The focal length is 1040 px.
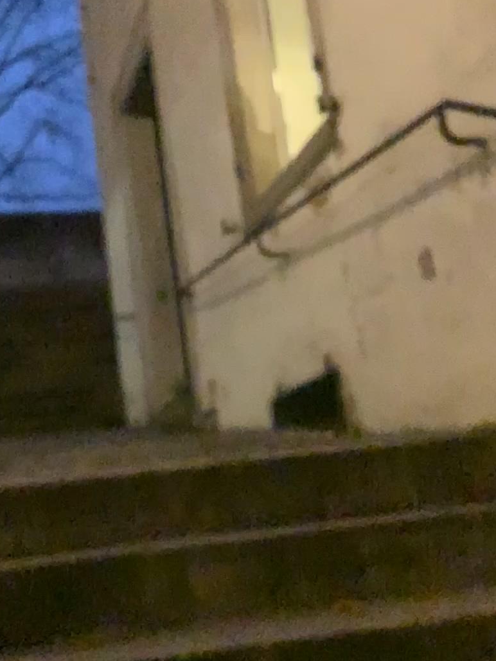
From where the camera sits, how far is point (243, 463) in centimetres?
249

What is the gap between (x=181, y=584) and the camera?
2.03 meters

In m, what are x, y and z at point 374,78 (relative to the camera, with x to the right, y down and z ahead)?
(0.40, -0.79, 3.36)

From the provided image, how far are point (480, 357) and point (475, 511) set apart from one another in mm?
646

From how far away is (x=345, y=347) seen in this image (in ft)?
12.1

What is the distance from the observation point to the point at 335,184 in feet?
12.2

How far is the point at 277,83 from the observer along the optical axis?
4949 mm

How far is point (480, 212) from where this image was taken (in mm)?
2796

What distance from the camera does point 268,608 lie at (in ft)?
6.44

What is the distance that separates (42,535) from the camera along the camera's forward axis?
7.23ft

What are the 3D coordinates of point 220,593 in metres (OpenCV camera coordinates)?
(-0.05, 0.51, 2.00)

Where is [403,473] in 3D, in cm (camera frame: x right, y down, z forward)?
(37, 34, 248)

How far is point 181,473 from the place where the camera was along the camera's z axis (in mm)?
2477
